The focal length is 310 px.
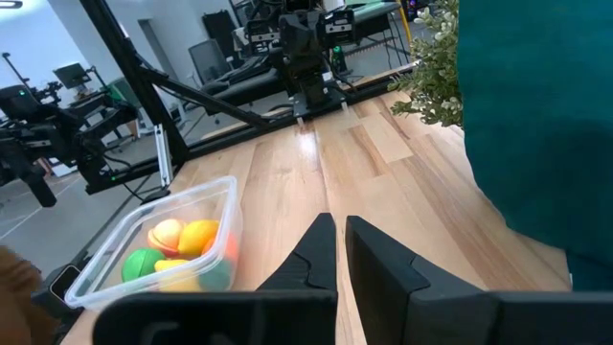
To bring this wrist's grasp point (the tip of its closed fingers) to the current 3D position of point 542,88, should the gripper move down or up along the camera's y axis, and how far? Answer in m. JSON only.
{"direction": "up", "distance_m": 0.066}

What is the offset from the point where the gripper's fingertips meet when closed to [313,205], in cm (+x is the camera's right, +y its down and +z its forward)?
(0.3, 2.2, 30.9)

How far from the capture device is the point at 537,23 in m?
0.173

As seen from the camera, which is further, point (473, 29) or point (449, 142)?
point (449, 142)

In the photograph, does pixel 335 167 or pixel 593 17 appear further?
pixel 335 167

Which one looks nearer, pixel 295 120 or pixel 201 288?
pixel 201 288

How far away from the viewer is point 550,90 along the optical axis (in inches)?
6.48

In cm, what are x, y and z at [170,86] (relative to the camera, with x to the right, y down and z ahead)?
(-29.6, -19.8, 68.6)

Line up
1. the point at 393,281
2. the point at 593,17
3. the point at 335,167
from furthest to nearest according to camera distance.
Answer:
the point at 335,167 → the point at 593,17 → the point at 393,281

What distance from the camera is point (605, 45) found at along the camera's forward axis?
15.7 centimetres

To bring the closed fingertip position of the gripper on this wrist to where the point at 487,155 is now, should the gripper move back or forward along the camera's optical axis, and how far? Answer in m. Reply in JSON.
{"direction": "forward", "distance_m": 0.102}

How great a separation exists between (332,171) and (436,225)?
200mm

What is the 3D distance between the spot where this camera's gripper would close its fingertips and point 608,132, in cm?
14.7

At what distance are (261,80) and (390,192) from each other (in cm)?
81.0

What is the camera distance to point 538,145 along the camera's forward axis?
17.9 cm

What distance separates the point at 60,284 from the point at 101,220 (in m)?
2.813

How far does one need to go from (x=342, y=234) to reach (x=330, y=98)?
674mm

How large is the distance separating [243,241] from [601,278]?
0.342 m

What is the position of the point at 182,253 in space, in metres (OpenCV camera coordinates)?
(-0.146, 0.094, 0.371)

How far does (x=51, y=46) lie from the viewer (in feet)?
12.733

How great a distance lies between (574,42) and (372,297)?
0.602ft

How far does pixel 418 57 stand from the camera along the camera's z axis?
0.263 meters

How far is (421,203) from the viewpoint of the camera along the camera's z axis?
34.9 cm

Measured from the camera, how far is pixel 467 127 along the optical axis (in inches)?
8.30

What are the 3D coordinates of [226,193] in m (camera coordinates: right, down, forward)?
(-0.103, 0.023, 0.411)

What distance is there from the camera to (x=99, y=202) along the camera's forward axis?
10.381 ft

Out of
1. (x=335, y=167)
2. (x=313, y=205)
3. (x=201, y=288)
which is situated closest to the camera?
(x=201, y=288)
